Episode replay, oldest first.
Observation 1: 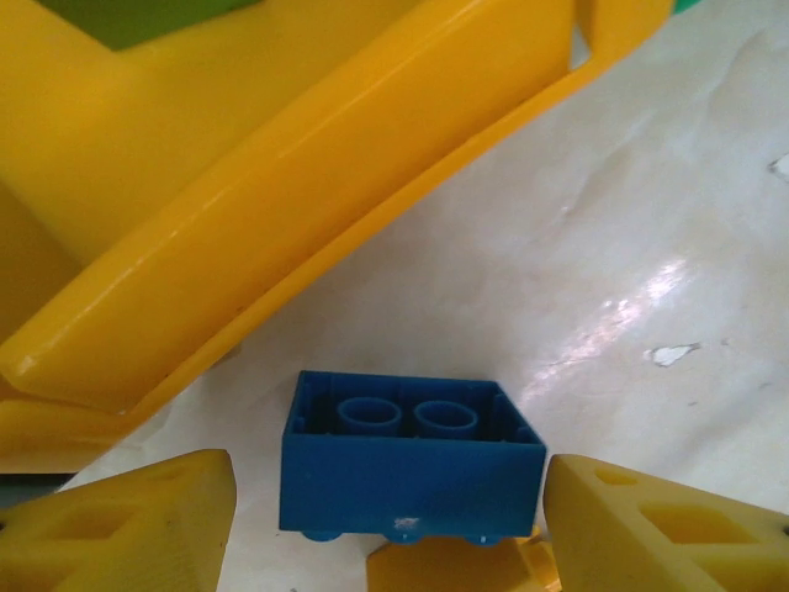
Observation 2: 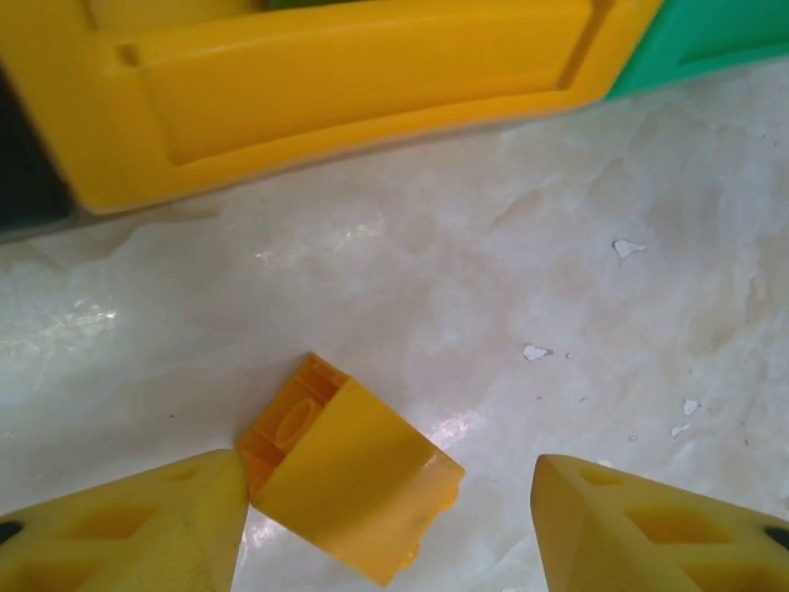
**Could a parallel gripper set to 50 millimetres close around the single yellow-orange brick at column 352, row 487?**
yes

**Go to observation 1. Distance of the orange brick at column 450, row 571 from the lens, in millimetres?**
about 104 millimetres

